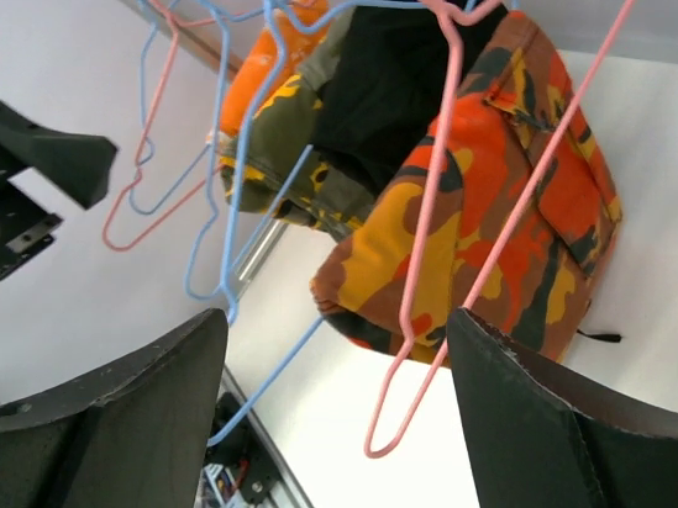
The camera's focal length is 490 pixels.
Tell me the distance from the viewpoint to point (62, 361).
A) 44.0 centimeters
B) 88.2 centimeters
B
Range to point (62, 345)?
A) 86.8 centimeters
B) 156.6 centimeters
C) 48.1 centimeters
A
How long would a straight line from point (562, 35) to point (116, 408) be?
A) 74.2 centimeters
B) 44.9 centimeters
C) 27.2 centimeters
A
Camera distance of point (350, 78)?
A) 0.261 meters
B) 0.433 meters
B
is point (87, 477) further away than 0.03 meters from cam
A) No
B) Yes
B
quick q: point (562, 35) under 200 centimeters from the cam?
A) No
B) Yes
B
